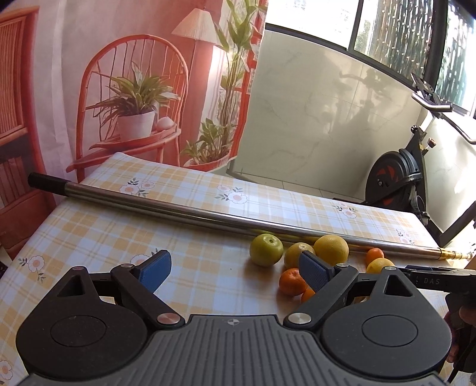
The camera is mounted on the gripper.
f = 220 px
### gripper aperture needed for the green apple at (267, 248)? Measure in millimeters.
47 millimeters

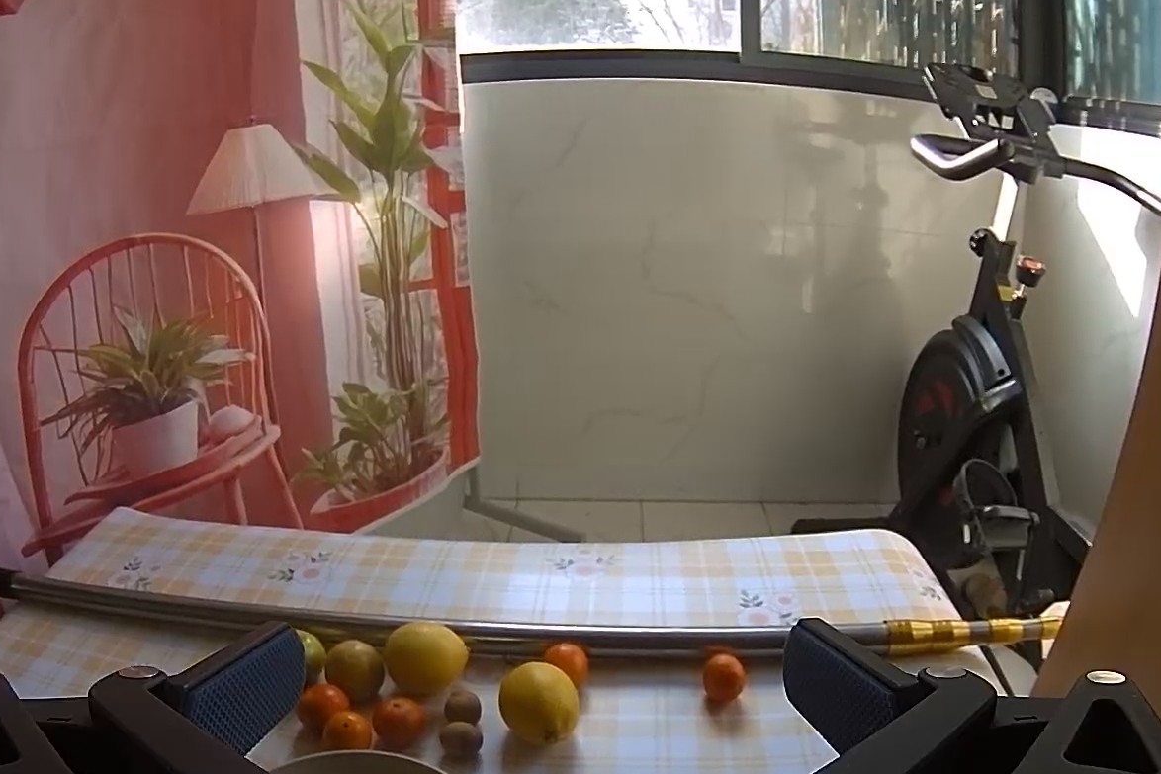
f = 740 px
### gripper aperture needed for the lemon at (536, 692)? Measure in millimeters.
55 millimeters

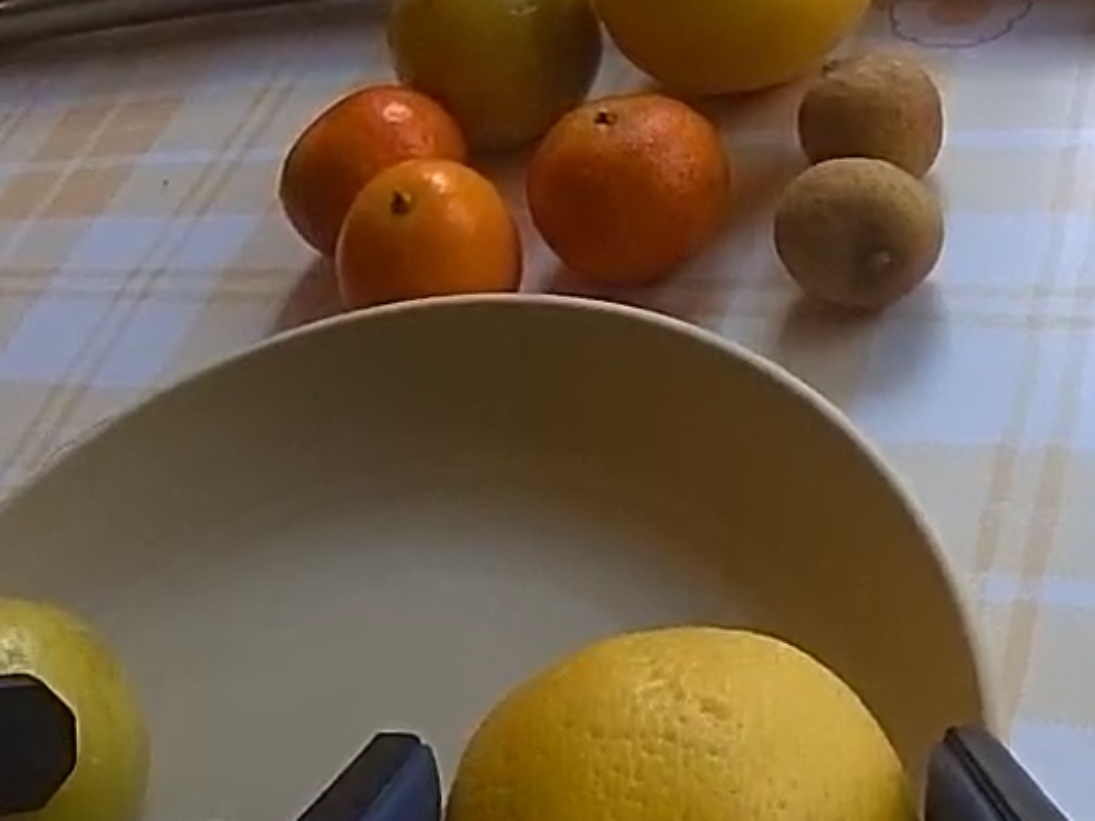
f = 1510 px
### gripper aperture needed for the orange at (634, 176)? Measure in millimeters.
38 millimeters

